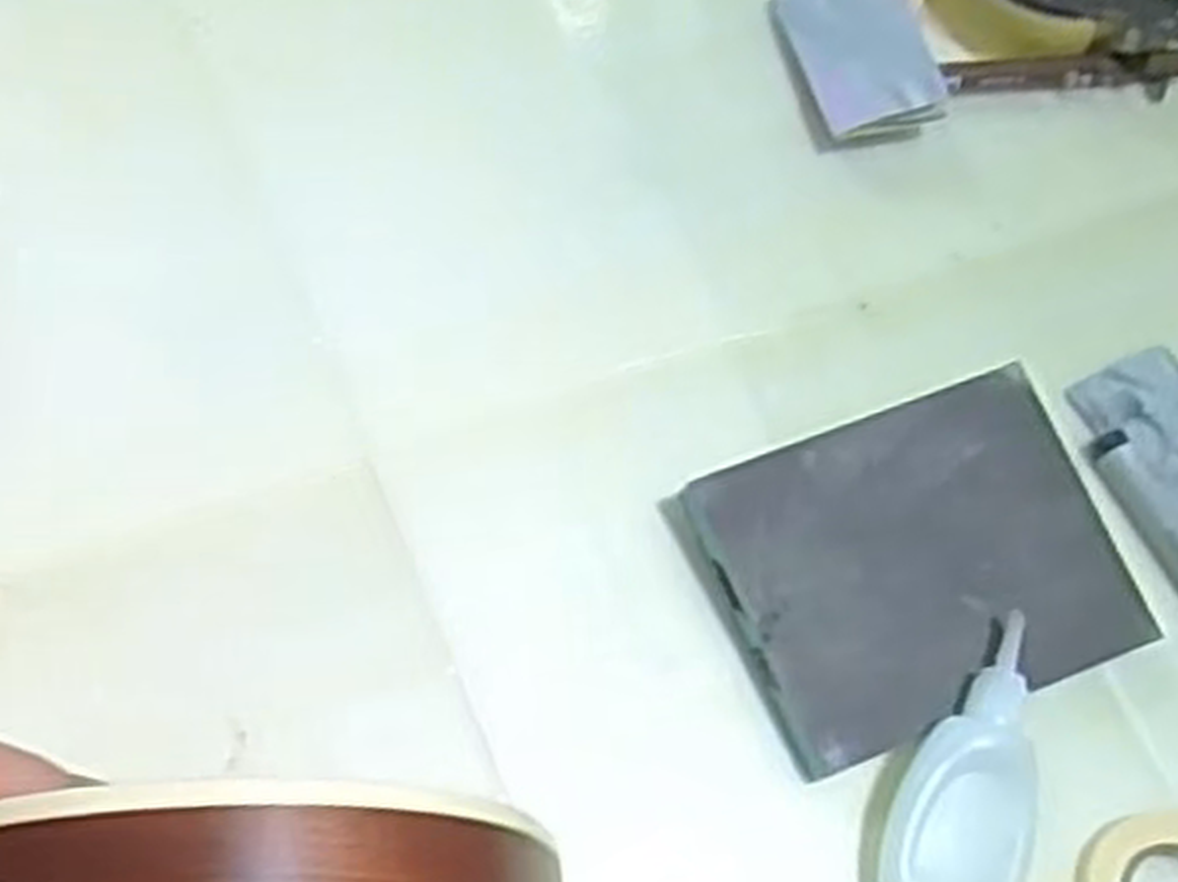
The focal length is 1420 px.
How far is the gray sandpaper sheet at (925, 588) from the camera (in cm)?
43.7
